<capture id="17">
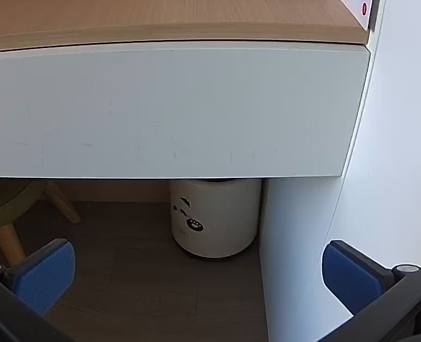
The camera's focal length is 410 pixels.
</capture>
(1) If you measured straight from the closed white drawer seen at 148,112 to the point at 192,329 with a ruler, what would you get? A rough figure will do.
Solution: Around 740mm.
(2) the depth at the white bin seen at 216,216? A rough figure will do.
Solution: The white bin seen at 216,216 sits about 1004mm away.
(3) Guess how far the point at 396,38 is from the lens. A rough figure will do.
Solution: Approximately 301mm.
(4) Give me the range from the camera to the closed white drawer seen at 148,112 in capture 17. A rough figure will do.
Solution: 394mm, roughly.
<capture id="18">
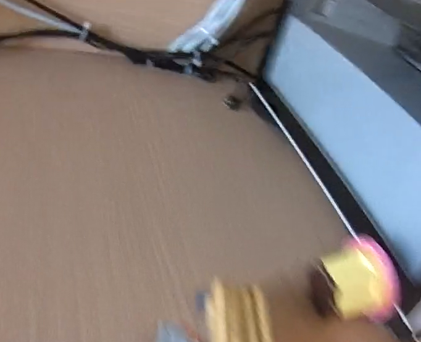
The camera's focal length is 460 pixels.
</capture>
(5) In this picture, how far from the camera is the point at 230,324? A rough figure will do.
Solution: It's roughly 226mm from the lens.
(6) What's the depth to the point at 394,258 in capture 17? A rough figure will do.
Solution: It's about 324mm away.
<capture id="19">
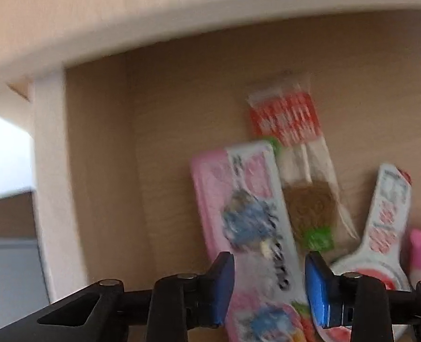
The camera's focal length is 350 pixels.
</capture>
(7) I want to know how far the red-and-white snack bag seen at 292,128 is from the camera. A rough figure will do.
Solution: I'd say 201mm.
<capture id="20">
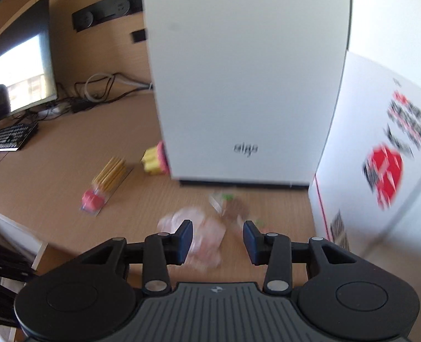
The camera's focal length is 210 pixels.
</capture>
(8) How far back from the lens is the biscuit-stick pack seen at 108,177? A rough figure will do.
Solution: The biscuit-stick pack seen at 108,177 sits about 307mm away.
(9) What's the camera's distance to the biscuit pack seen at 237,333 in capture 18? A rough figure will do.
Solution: Close to 223mm.
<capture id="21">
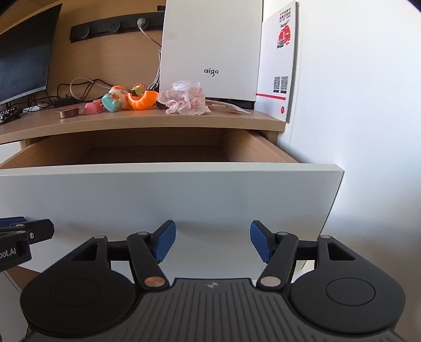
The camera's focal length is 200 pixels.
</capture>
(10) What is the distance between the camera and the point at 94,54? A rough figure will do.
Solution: Roughly 593mm.
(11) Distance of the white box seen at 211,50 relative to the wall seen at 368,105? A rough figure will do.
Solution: approx 328mm
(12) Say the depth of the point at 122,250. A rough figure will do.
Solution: About 79mm.
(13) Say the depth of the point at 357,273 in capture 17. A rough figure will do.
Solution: That's 104mm.
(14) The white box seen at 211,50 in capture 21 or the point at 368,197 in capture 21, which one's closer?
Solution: The point at 368,197 in capture 21.
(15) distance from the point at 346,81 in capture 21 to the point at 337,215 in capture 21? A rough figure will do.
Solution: Roughly 156mm in a straight line.
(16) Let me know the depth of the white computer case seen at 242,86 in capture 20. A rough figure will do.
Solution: 207mm from the camera.
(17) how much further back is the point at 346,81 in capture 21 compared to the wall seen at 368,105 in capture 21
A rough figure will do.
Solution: The point at 346,81 in capture 21 sits 22mm further back.
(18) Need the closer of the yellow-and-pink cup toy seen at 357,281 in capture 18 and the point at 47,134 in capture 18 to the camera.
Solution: Looks like the yellow-and-pink cup toy seen at 357,281 in capture 18.
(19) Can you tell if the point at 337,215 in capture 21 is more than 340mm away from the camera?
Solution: no
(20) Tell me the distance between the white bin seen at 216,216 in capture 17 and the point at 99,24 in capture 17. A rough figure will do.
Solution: Estimated: 710mm.
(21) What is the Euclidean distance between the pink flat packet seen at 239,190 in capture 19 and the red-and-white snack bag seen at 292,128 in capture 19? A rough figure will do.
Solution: My estimate is 49mm.
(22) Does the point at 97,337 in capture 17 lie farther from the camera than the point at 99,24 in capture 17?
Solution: yes
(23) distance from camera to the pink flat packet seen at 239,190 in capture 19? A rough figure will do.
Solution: It's roughly 188mm from the lens.
